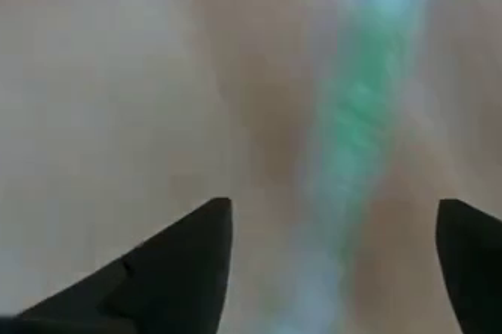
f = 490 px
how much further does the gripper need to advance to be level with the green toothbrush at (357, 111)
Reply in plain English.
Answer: Approx. 25 mm.
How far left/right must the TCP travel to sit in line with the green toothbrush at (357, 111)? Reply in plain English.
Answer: Approximately 7 mm right.
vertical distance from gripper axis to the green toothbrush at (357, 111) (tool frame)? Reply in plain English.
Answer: 17 mm up in the tool frame.
